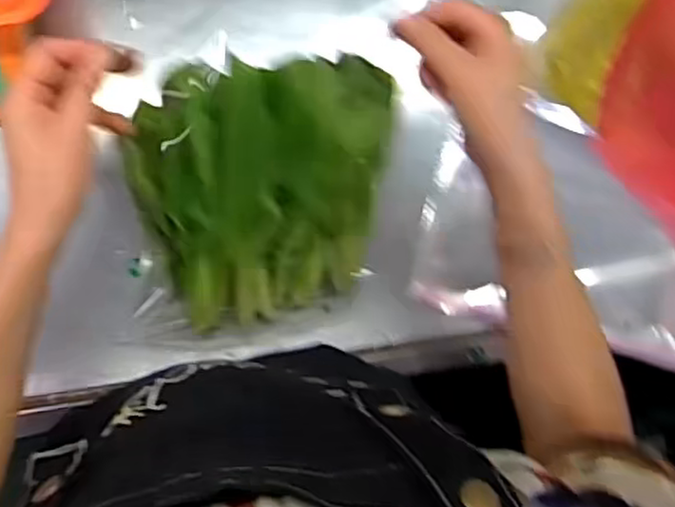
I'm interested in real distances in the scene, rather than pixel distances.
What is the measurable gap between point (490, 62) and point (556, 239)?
0.393 ft

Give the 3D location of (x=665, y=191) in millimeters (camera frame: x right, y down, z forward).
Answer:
(297, -61, 694)

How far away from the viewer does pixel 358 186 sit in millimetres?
535

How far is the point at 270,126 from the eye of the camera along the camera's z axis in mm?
479

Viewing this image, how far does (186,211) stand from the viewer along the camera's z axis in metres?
0.498

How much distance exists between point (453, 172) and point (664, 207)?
0.201m

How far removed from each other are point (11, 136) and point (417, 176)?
364mm

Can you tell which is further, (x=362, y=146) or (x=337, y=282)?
(x=337, y=282)

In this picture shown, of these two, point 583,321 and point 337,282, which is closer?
point 583,321

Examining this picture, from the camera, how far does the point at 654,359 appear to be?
25.46 inches

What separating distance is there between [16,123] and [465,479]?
0.311 metres

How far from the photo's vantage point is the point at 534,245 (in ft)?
1.585

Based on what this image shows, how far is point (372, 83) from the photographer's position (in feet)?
1.636

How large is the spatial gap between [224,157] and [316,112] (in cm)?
6.9

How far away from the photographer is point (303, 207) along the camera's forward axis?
1.745 ft

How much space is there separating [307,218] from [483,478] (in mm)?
272

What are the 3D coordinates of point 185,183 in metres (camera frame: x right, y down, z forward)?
(-0.106, -0.050, 0.491)

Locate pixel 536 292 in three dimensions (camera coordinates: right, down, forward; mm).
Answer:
(128, 23, 495)

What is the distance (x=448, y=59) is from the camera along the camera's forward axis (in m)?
0.470

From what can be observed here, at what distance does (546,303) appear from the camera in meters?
0.495
